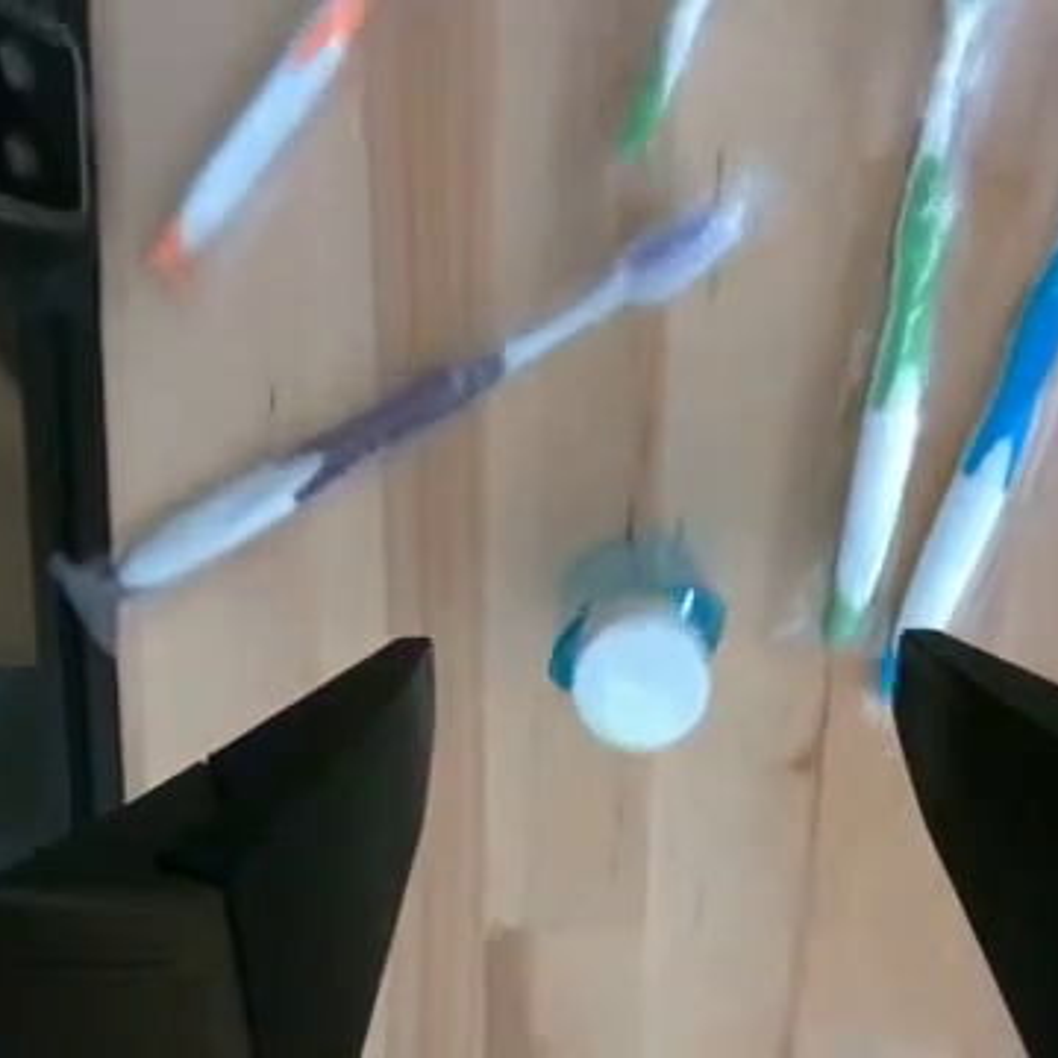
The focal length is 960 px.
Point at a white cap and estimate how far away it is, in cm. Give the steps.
Location: (642, 665)
Edges: (640, 603), (640, 750)
Size in pixels = 750 - 603 = 147 px
Actual size ≈ 2.4 cm
Distance = focal length · actual size / size in pixels = 960 · 2.4 / 147 = 15.7 cm
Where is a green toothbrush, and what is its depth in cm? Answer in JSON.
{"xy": [930, 207], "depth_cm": 22.8}
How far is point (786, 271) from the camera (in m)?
0.234
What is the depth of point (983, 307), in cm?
23.4
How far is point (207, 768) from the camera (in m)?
0.073
